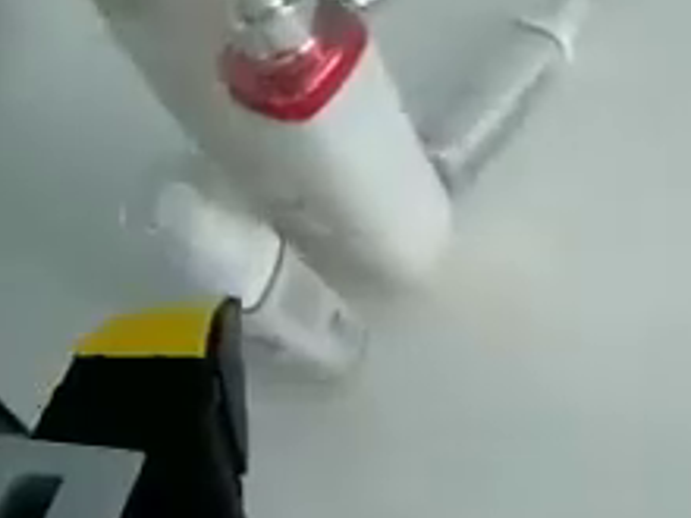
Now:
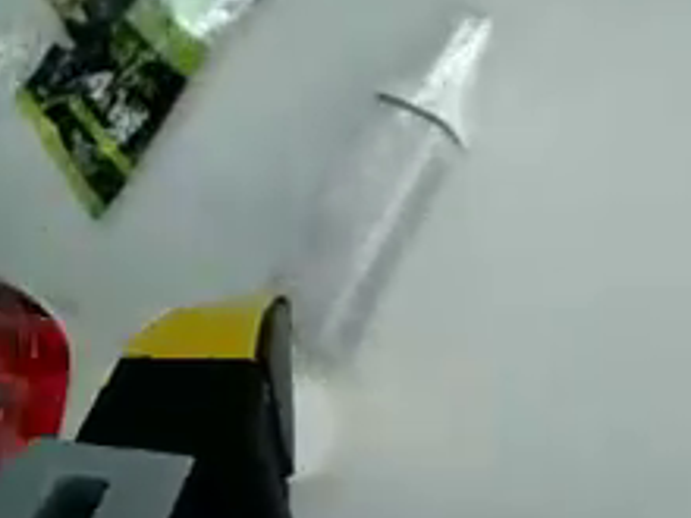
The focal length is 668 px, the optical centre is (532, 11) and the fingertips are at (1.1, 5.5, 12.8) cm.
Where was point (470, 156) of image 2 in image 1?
[566, 82]
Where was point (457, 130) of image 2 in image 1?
[567, 53]
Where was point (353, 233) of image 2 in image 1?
[472, 115]
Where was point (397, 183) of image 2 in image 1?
[519, 81]
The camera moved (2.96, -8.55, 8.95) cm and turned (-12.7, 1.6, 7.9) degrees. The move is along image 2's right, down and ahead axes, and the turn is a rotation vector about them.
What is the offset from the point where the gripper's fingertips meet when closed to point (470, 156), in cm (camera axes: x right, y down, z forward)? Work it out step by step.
In image 1: (566, 82)
Lens distortion: small
Without the rotation = (566, 82) rotated by (12.7, -1.6, -7.9) degrees = (547, -70)
Parallax in y = -70 - 156 = -226 px
Pixels from centre = -70 - 11 = -81 px
Depth = (focal length * move down - pixels from centre * move ahead) / parallax = (668 * (-8.55) - (-81) * 8.95) / (-226) = (-5711.4 - (-724.95)) / (-226) = -4986.45 / (-226) = 22.1 cm
Right of the camera = (x - centre x) * depth / focal length = (470 - 532) * 22.1 / 668 = -2.1 cm
Down from the camera = (y - centre y) * depth / focal length = (156 - 11) * 22.1 / 668 = 4.8 cm
Offset = (right, down, depth) - fingertips = (-2.1, 4.8, 22.1) - (1.1, 5.5, 12.8) = (-3.2, -0.7, 9.3) cm
Would the fingertips close on that exact spot? no
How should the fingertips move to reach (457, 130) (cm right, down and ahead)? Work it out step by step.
In image 1: (567, 53)
Lens distortion: small
Without the rotation = (567, 53) rotated by (12.7, -1.6, -7.9) degrees = (544, -100)
Parallax in y = -100 - 130 = -230 px
Pixels from centre = -100 - 11 = -111 px
Depth = (focal length * move down - pixels from centre * move ahead) / parallax = (668 * (-8.55) - (-111) * 8.95) / (-230) = (-5711.4 - (-993.45)) / (-230) = -4717.95 / (-230) = 20.5 cm
Right of the camera = (x - centre x) * depth / focal length = (457 - 532) * 20.5 / 668 = -2.3 cm
Down from the camera = (y - centre y) * depth / focal length = (130 - 11) * 20.5 / 668 = 3.7 cm
Offset = (right, down, depth) - fingertips = (-2.3, 3.7, 20.5) - (1.1, 5.5, 12.8) = (-3.4, -1.8, 7.7) cm
Would the fingertips close on that exact spot? no
